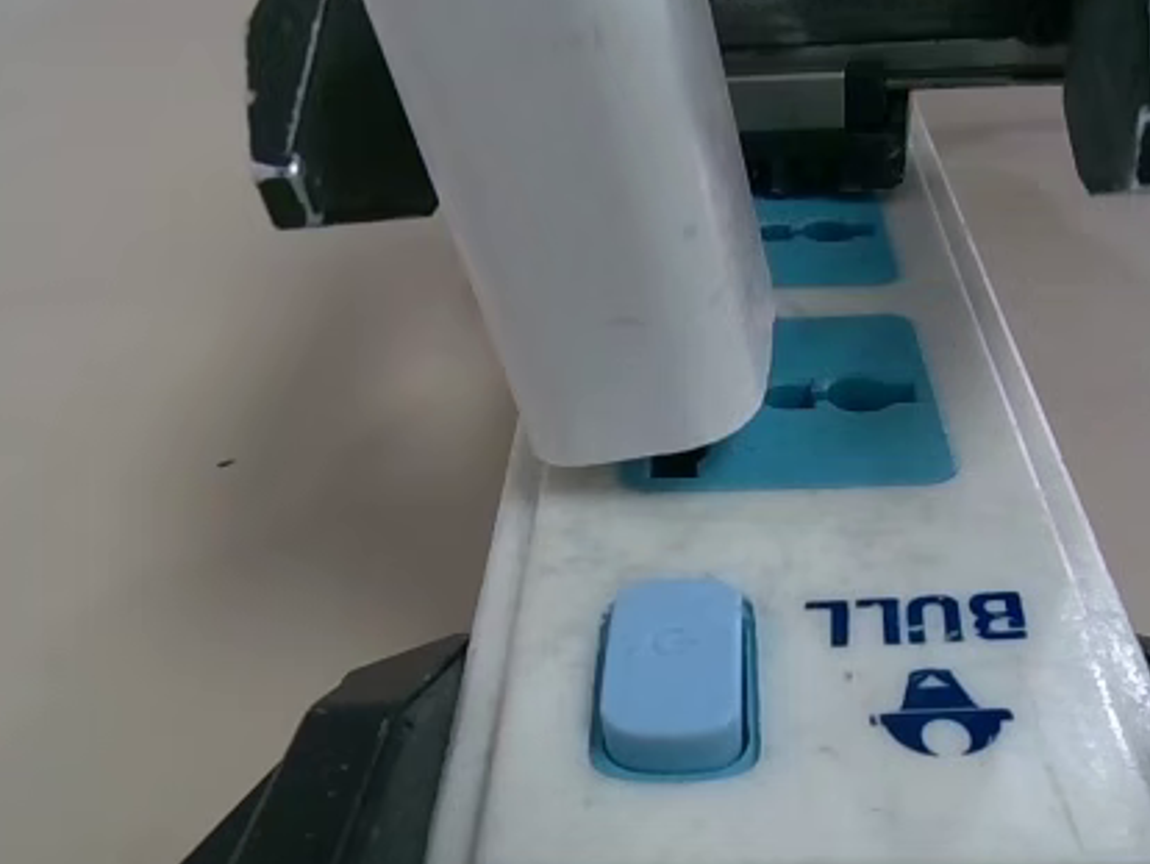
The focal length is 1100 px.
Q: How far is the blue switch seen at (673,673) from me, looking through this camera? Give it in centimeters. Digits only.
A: 8.5
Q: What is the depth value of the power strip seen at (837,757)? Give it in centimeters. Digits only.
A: 8.3
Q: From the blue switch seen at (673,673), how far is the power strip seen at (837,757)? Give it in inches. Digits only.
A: 0.6
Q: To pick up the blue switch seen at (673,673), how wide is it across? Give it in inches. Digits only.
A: 0.5
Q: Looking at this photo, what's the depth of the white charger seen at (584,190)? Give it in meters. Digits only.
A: 0.082
